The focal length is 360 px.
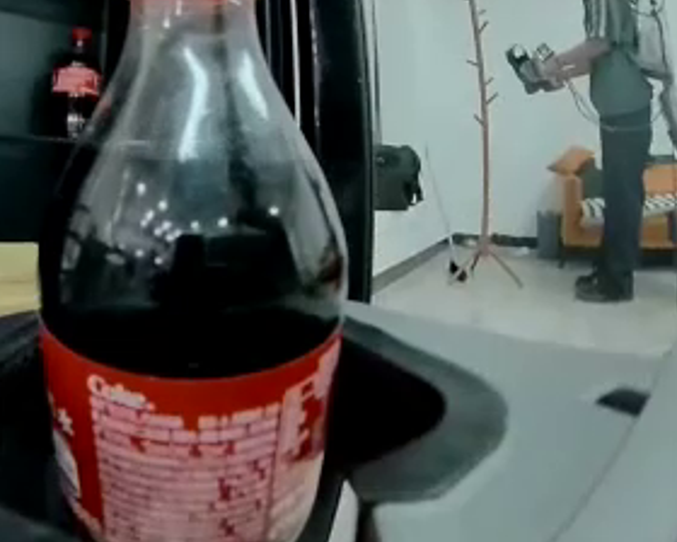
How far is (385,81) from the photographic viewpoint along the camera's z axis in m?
2.212

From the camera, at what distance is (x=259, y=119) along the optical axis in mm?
88

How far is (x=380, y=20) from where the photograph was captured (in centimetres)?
211.3

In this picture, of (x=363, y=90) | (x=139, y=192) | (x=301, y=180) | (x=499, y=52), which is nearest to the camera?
(x=139, y=192)

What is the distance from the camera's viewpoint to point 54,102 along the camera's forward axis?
0.296 m

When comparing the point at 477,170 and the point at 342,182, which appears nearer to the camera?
the point at 342,182

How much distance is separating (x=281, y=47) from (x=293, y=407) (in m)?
0.253

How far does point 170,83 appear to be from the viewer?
2.96 inches

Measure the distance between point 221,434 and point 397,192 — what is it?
1.887 m

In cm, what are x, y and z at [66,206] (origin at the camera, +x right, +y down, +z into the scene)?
(-6.8, -1.2, 7.5)

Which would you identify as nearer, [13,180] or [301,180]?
[301,180]

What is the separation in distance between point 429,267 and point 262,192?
7.975ft

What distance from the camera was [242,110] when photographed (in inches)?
3.31

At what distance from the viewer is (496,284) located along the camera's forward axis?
217.8 centimetres

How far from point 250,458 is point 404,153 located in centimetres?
193.1

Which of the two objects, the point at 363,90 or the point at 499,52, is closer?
the point at 363,90

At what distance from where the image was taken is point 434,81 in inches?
97.29

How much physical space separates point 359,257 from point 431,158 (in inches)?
94.31

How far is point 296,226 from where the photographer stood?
0.306ft

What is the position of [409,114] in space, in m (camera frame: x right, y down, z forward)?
(0.485, -0.916, 2.228)

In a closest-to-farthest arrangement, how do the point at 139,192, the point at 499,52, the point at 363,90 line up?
the point at 139,192 → the point at 363,90 → the point at 499,52

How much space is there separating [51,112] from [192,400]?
41.4cm

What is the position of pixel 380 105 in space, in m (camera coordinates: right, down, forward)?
(0.320, -1.015, 2.268)
